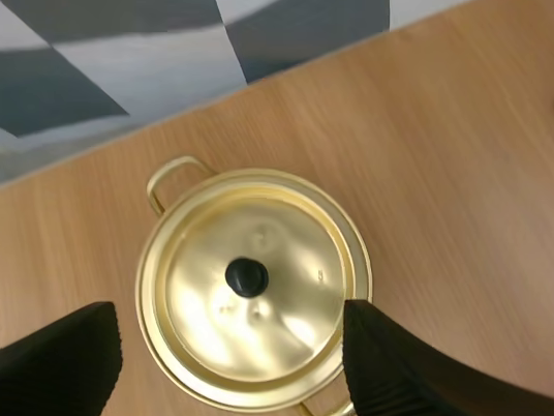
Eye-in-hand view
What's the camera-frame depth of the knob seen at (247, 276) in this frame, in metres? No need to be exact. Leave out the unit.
0.27

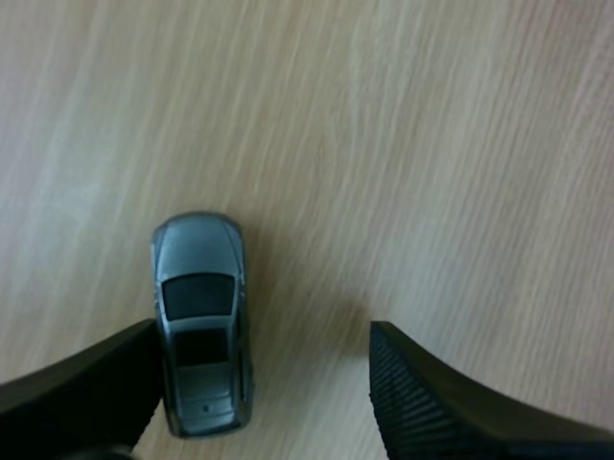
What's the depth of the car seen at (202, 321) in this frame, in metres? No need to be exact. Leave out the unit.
0.11

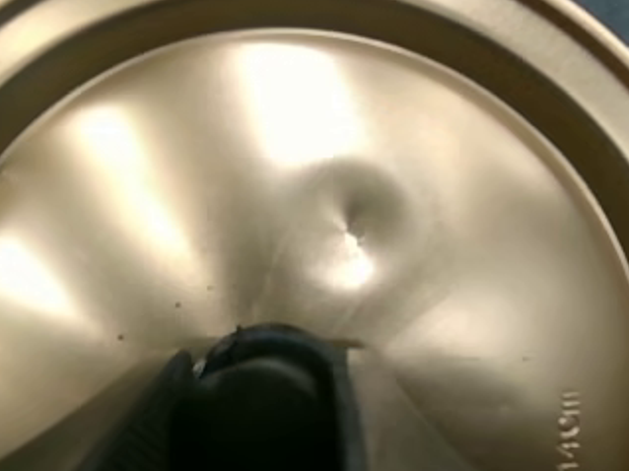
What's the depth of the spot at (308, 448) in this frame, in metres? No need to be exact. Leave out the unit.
0.12

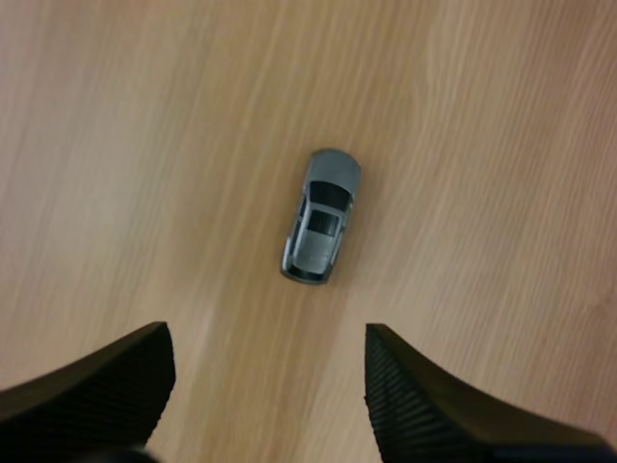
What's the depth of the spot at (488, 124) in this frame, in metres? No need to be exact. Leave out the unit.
0.20

